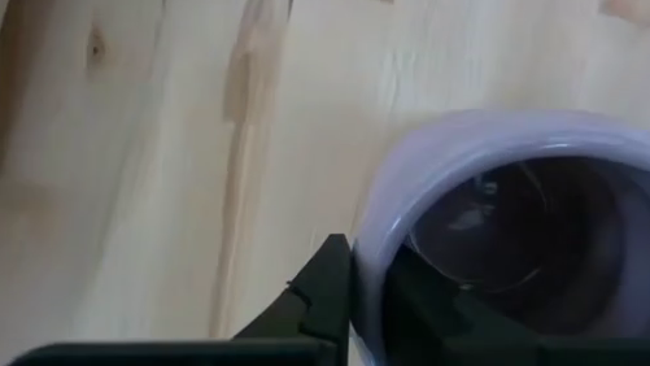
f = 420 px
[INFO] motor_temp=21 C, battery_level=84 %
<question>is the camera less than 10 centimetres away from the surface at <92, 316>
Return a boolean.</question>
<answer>False</answer>
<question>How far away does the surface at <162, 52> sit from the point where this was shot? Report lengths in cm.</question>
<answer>Around 18.8 centimetres.</answer>
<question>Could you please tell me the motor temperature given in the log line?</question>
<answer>It is 21 C.</answer>
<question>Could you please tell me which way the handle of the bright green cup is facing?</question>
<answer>The cup is actually pale purple rather than bright green, and no handle is clearly visible.</answer>
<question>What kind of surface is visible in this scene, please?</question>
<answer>It is a light wooden surface with visible grain and a knot.</answer>
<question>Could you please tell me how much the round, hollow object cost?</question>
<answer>Sorry, the photo can't show that.</answer>
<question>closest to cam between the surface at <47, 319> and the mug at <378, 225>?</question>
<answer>Pretty sure it's the mug at <378, 225>.</answer>
